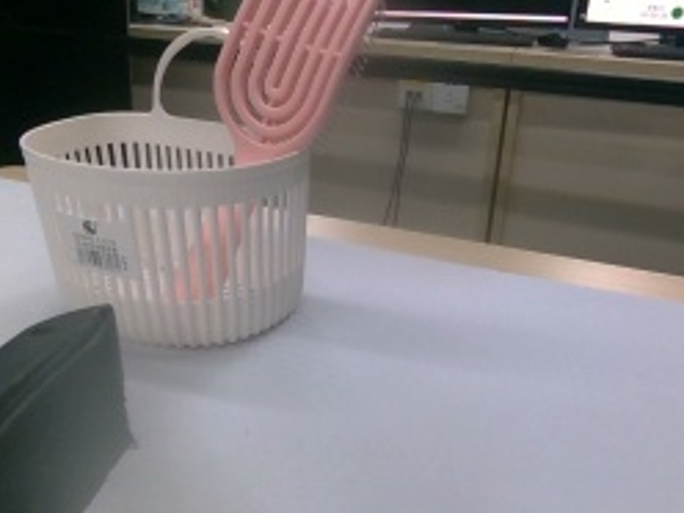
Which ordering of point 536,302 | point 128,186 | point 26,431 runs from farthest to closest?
point 536,302 > point 128,186 > point 26,431

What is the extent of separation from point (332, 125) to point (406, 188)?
25.8cm

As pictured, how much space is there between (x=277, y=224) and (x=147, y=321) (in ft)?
0.276

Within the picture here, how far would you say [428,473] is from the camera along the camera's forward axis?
0.787 feet

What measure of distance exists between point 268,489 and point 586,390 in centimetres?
16.2

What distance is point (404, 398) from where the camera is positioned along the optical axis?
286mm

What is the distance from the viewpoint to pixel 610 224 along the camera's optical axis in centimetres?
144.1

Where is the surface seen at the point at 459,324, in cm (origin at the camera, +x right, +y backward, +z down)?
(6.9, -35.1, 4.0)

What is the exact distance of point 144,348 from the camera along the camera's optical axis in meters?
0.323

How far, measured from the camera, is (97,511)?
0.222 metres

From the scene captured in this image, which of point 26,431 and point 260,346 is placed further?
point 260,346

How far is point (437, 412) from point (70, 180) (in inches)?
8.07

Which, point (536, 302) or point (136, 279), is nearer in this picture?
point (136, 279)

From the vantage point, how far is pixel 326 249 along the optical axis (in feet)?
1.477

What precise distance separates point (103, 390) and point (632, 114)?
146.9 cm

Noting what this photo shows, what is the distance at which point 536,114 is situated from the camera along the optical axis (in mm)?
1416

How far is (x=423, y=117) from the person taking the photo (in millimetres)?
1503

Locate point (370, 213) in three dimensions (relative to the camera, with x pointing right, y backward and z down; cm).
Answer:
(8.1, -165.0, -11.5)

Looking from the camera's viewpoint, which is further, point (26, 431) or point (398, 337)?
point (398, 337)

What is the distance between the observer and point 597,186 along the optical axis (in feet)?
4.657

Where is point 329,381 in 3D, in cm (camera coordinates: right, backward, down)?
(-0.6, -29.6, 6.3)

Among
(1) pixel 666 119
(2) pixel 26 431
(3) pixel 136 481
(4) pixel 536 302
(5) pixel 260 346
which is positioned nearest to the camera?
(2) pixel 26 431

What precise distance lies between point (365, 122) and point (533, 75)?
0.431 metres
